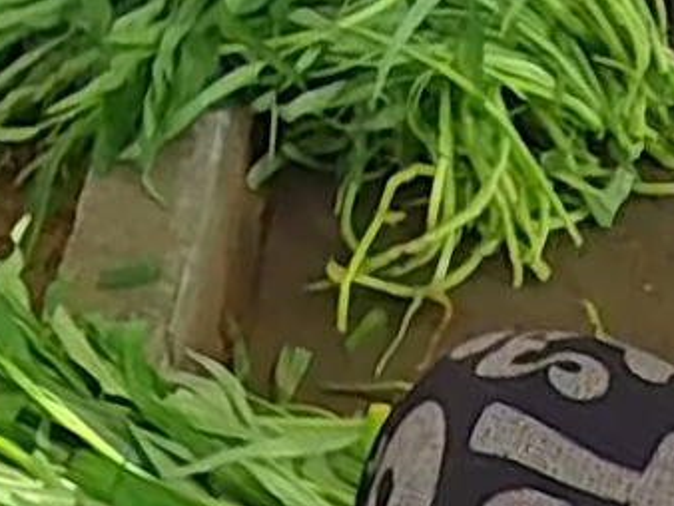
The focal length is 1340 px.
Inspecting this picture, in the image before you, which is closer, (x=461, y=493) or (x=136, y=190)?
(x=461, y=493)

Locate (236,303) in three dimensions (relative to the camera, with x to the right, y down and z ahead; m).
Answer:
(-0.079, 0.040, 1.072)

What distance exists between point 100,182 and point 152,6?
5.55 inches

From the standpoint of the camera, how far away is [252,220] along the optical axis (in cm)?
116.5

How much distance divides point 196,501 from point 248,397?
0.296ft

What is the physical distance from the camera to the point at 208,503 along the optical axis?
0.747 m

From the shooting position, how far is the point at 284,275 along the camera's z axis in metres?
1.125

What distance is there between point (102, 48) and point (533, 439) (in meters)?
0.721

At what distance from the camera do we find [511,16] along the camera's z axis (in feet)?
3.645

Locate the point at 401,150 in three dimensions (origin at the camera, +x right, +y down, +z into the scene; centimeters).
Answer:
(5.6, -8.9, 115.0)

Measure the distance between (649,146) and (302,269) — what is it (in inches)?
13.22

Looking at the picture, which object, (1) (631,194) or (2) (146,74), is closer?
(2) (146,74)

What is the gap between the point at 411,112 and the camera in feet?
3.629

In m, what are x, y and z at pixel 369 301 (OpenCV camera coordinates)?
(0.027, 0.039, 1.081)

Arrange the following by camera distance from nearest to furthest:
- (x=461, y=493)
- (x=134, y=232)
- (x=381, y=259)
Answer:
(x=461, y=493)
(x=134, y=232)
(x=381, y=259)

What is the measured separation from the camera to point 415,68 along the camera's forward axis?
107.7cm

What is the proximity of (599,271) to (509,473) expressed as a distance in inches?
29.99

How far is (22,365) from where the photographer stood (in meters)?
0.710

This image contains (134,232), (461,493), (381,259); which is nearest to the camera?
(461,493)

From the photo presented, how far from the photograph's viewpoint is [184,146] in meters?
1.026

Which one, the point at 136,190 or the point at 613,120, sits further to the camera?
the point at 613,120

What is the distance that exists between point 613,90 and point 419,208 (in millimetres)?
208

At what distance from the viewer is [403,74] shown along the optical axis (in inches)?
42.49
